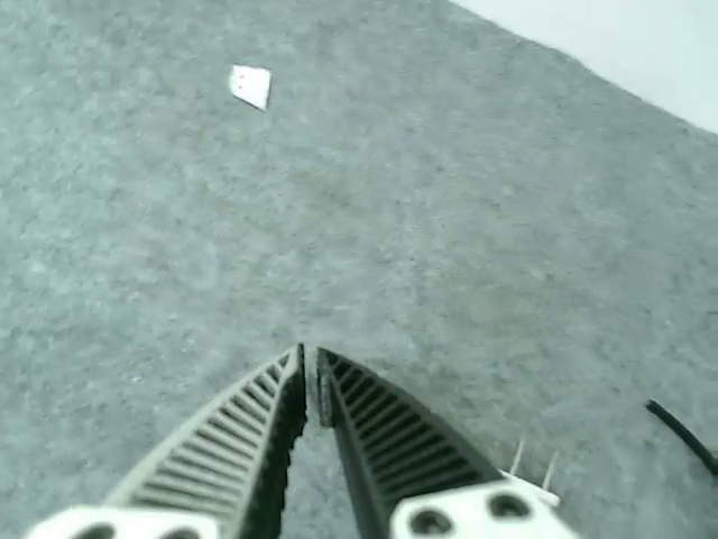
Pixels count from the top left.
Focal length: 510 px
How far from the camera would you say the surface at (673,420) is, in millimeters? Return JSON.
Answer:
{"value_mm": 221}
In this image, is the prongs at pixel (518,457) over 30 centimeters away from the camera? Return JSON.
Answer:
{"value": false}
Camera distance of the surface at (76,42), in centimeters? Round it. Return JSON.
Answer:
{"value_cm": 24}
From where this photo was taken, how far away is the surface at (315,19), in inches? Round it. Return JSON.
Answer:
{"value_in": 11}
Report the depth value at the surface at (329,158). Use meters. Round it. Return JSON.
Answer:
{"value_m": 0.25}
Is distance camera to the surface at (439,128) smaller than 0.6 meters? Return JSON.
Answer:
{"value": true}
